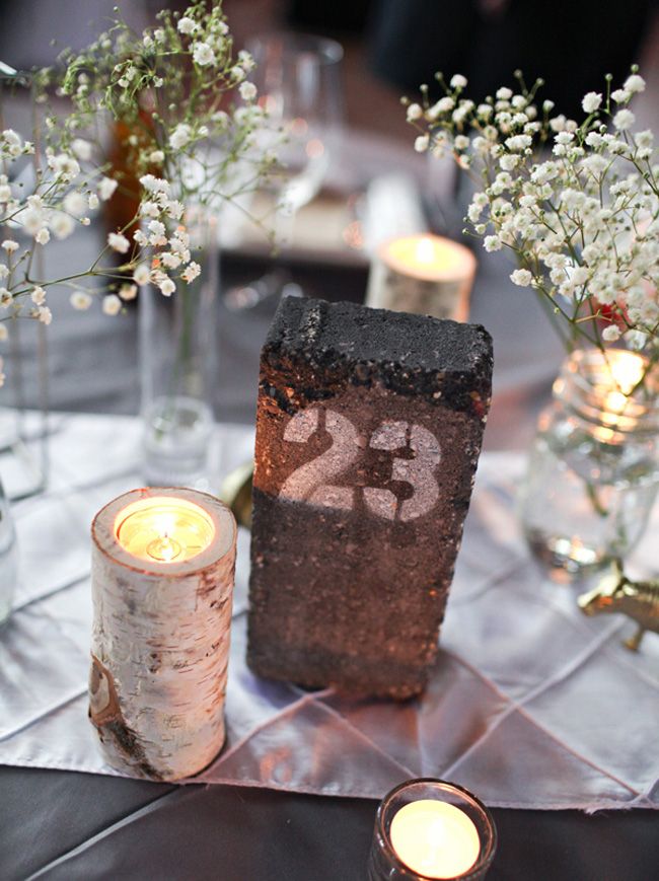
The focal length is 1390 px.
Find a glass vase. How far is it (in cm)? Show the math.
Location: (181, 368)
Opposite edges: (169, 484), (198, 212)
Size in the image = √((198 − 169)² + (484 − 212)²) = 274 px
True size ≈ 17.4 cm
Depth = focal length × true size / size in the image = 1390 × 17.4 / 274 = 88.3 cm
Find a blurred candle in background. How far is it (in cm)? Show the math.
Location: (423, 277)
Opposite edges: (370, 274), (472, 280)
Size in the image = √((472 − 370)² + (280 − 274)²) = 102 px
True size ≈ 6.5 cm
Depth = focal length × true size / size in the image = 1390 × 6.5 / 102 = 88.6 cm
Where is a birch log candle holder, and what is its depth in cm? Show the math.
Location: (160, 630)
Opposite edges: (156, 778), (166, 490)
Size in the image = √((166 − 156)² + (778 − 490)²) = 288 px
True size ≈ 13.5 cm
Depth = focal length × true size / size in the image = 1390 × 13.5 / 288 = 65.2 cm
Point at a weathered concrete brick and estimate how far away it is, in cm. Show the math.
Location: (360, 490)
Opposite edges: (339, 687), (384, 310)
Size in the image = √((384 − 339)² + (687 − 310)²) = 380 px
True size ≈ 18.5 cm
Depth = focal length × true size / size in the image = 1390 × 18.5 / 380 = 67.7 cm
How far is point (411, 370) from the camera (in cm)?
64.1
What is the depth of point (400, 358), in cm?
64.6
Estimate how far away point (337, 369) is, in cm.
64.5
